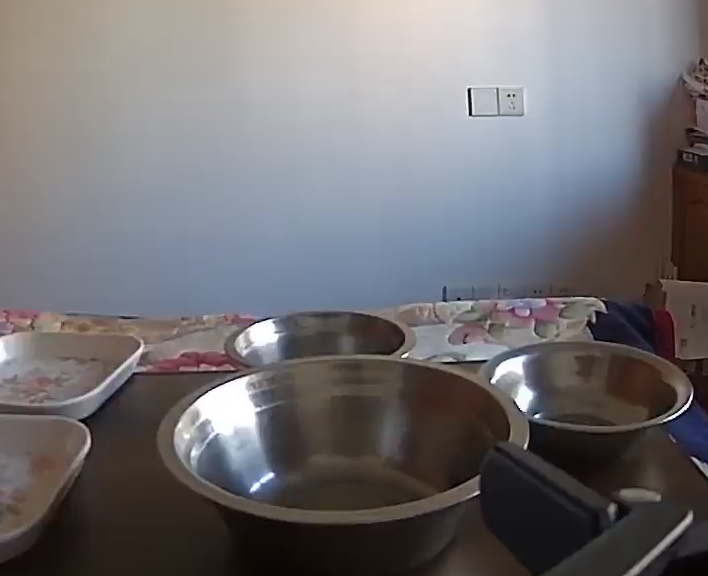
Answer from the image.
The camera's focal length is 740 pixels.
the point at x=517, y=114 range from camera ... 7 feet
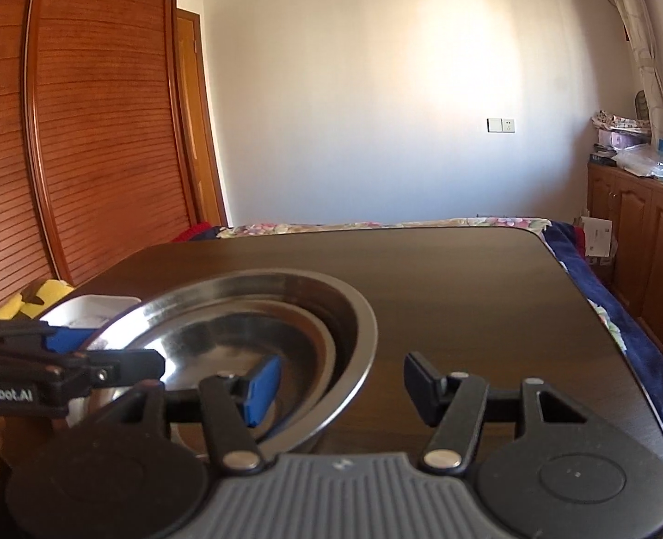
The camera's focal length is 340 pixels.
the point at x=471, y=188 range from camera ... 6 feet
